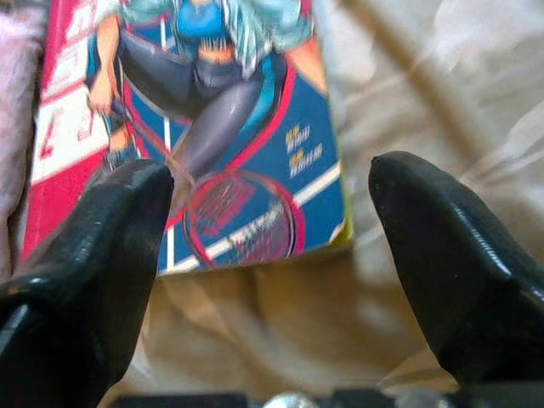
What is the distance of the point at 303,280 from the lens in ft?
0.424

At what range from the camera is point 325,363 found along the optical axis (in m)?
0.127

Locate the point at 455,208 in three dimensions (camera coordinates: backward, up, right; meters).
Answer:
(-0.065, -0.001, 0.036)

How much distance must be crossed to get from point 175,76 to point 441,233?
14.0 centimetres

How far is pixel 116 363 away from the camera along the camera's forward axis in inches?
2.55

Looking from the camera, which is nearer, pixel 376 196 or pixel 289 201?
pixel 376 196

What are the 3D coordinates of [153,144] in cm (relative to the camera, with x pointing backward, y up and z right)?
(-15.4, 2.6, -5.4)

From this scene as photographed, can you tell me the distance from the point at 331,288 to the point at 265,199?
0.042 metres

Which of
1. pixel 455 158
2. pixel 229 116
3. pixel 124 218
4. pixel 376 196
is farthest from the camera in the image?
pixel 229 116

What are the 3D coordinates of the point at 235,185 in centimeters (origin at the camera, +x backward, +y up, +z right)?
(-13.7, 0.6, -1.4)

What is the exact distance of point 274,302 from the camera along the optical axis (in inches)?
5.10

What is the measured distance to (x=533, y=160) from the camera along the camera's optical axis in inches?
4.61

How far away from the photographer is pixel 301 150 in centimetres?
13.3

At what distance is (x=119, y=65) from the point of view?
173 mm

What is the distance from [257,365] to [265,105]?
0.347ft

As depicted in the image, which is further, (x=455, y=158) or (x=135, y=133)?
(x=135, y=133)

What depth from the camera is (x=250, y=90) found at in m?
0.148

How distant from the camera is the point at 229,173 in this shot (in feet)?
0.459

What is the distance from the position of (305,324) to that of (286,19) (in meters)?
0.132

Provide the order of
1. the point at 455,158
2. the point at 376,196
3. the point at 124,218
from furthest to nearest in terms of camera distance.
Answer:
the point at 455,158
the point at 376,196
the point at 124,218

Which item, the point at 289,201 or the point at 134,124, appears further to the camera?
the point at 134,124

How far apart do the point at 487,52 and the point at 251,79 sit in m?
0.095

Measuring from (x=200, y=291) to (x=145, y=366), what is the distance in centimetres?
4.2
